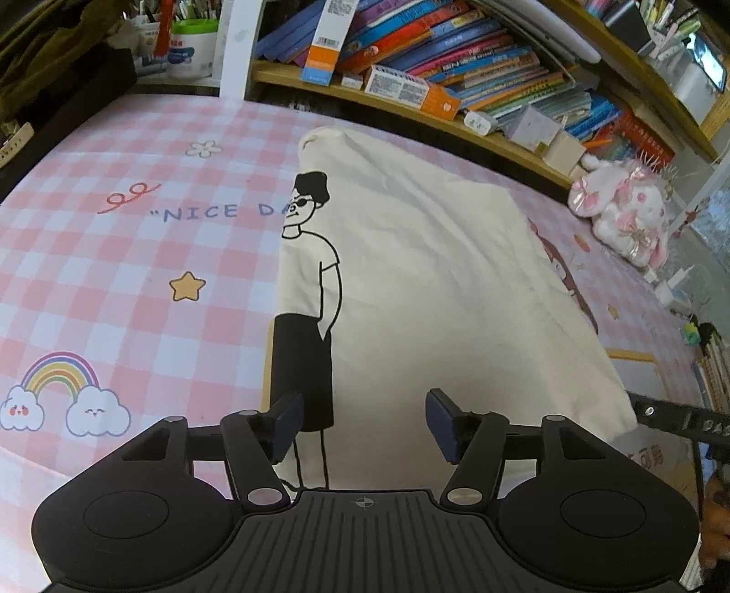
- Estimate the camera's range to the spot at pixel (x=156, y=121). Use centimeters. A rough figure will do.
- About 31 centimeters from the camera.
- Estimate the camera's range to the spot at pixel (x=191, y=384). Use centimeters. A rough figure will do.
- About 17 centimeters from the camera.
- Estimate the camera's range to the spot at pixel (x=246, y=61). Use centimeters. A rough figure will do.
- About 35 centimeters from the camera.
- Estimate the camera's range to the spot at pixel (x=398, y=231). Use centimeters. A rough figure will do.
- About 26 centimeters from the camera.
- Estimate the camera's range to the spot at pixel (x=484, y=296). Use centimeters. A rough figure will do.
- About 25 centimeters from the camera.
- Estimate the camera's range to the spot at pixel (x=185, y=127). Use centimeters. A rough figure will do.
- About 32 centimeters from the camera.
